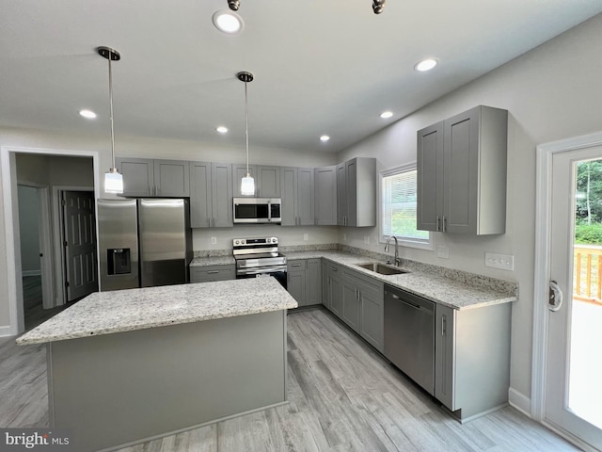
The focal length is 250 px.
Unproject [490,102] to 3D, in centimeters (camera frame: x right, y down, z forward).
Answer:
(161, -105, 208)

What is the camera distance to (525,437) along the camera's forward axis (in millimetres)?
1694

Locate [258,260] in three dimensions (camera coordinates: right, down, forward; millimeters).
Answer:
(-647, 519, 3711)

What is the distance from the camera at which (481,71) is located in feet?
6.72

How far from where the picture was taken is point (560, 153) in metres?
1.69

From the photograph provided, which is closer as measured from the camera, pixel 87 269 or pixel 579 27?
pixel 579 27

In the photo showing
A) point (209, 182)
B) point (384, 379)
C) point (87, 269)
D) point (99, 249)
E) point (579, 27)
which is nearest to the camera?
point (579, 27)

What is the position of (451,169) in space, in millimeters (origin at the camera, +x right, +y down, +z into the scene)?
(1296, -491, 2119)

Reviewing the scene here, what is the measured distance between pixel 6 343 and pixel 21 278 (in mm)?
865

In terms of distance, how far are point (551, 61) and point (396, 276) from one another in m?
2.03

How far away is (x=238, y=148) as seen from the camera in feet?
13.7

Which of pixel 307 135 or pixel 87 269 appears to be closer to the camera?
pixel 307 135

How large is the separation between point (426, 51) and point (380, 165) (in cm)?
181

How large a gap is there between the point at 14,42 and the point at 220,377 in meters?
2.69

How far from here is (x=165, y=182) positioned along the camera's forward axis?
3.60 meters

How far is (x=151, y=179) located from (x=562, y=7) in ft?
14.0

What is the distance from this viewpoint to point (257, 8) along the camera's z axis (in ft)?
4.58

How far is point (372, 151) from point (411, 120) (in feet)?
2.70

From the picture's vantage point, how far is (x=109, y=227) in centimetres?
308

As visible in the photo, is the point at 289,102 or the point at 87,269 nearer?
the point at 289,102

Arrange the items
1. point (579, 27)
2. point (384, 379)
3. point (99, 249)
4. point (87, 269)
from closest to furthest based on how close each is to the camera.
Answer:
point (579, 27) → point (384, 379) → point (99, 249) → point (87, 269)

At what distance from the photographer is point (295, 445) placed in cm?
165

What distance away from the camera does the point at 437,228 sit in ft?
7.43
